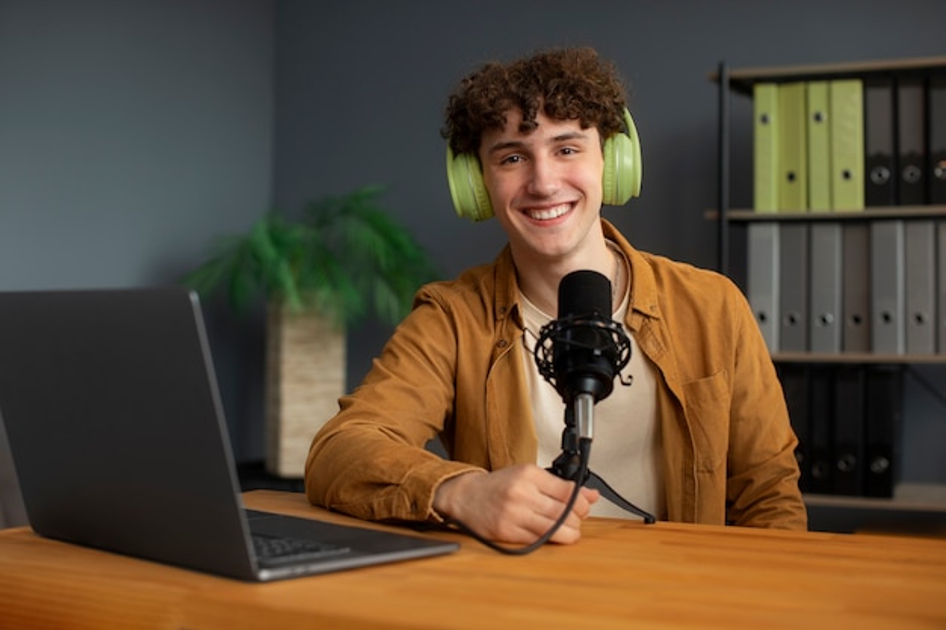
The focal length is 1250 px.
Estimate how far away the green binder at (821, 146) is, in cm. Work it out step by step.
Edges: (817, 81), (820, 212)
True size ~ 36.3 cm
Size in the image = sqrt((820 - 817)**2 + (212 - 81)**2) = 131 px
Depth = focal length * true size / size in the image = 1250 * 36.3 / 131 = 346.4 cm
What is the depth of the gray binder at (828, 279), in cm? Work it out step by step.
Edges: (826, 222), (826, 353)
True size ~ 36.3 cm
Size in the image = 353 - 222 = 131 px
Depth = focal length * true size / size in the image = 1250 * 36.3 / 131 = 346.4 cm
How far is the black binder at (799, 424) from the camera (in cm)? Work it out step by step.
Edges: (783, 363), (808, 490)
True size ~ 36.3 cm
Size in the image = sqrt((808 - 783)**2 + (490 - 363)**2) = 129 px
Depth = focal length * true size / size in the image = 1250 * 36.3 / 129 = 351.7 cm
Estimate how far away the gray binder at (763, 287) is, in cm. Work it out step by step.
Edges: (770, 222), (770, 352)
True size ~ 36.5 cm
Size in the image = 352 - 222 = 130 px
Depth = focal length * true size / size in the image = 1250 * 36.5 / 130 = 351.0 cm
